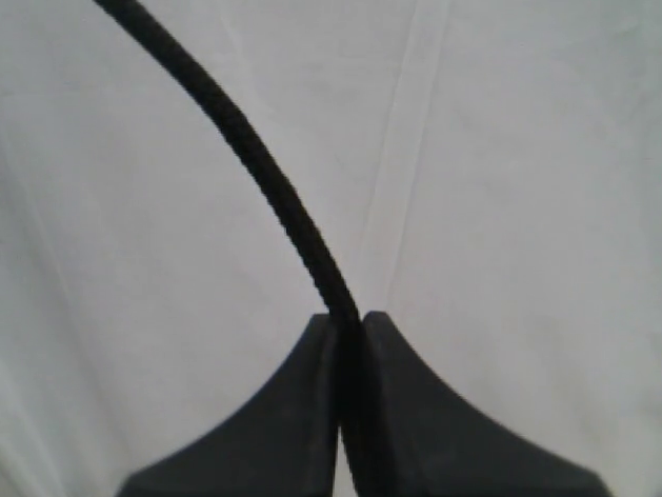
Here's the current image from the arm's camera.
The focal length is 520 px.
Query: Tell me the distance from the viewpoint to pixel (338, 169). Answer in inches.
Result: 17.3 inches
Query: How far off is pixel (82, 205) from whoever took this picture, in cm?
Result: 48.8 centimetres
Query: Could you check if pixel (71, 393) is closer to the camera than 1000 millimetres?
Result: yes
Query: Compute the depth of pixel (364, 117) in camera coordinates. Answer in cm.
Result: 42.1 centimetres
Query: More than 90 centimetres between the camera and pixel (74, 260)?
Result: no
